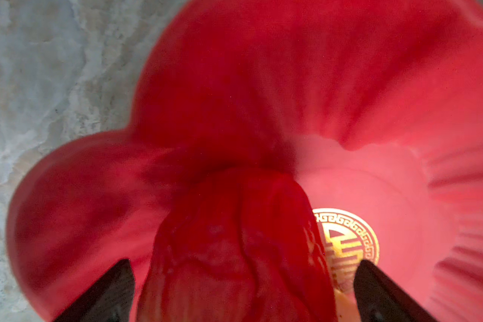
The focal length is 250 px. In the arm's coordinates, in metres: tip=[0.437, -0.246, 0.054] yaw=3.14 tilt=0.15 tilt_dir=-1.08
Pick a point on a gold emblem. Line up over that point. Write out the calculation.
Gold emblem: at (349, 236)
Where the gripper would land: (246, 204)
Gap right in the image: about 0.056 m
Gap up in the image: about -0.017 m
Image right, in the arm's axes = (cos(yaw), sin(yaw)) = (cos(3.14), sin(3.14)) = (-1.000, 0.002)
Image up, in the arm's axes = (-sin(yaw), cos(yaw)) = (-0.002, -1.000)
Move = gap right * image right + gap up * image up = 0.056 * (-1.000, 0.002) + (-0.017) * (-0.002, -1.000) = (-0.056, 0.017) m
Target = tip + move = (0.437, -0.246) + (-0.056, 0.017) = (0.381, -0.229) m
Length of the move = sqrt((-0.056)^2 + 0.017^2) = 0.059 m
Lined up to begin with (within 0.02 m)? 0.059 >= 0.02, so no
